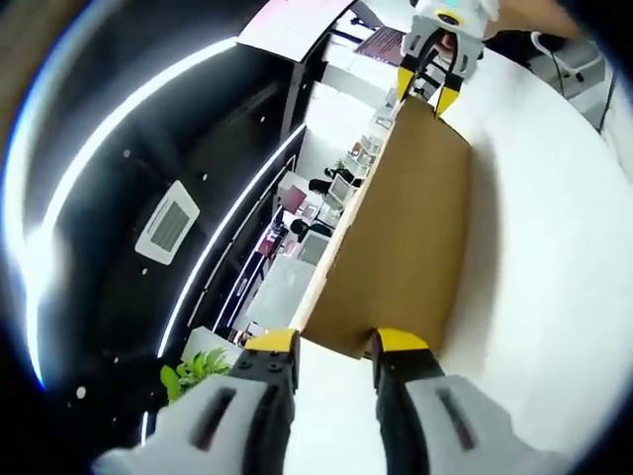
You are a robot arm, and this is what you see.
### Tell me how far into the scene point (430, 175) sits, measured from the camera.
0.18 m

### Tell me how far into the scene point (347, 119) sits, measured from the camera.
4.51 m

### Tell me how far into the scene point (383, 294) sits, measured from the camera.
0.13 m

